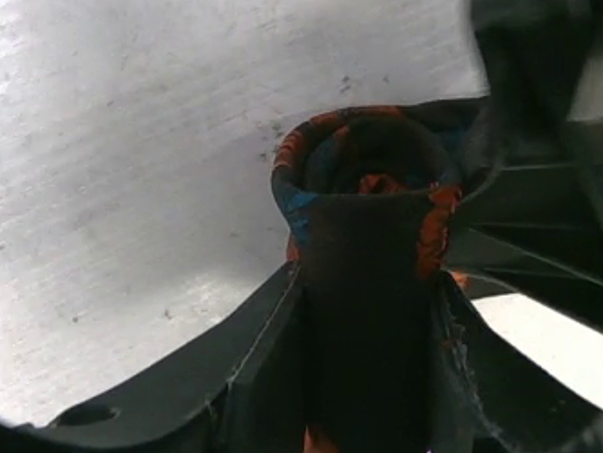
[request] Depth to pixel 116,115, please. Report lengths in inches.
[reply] 7.3in
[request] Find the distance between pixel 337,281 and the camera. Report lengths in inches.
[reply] 4.8in
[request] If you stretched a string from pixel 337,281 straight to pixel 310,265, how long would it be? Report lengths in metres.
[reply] 0.006m
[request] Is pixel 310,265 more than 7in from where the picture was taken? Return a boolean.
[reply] False
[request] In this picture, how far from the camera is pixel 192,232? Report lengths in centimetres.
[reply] 19.9cm
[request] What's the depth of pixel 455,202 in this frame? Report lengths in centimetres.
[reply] 12.4cm
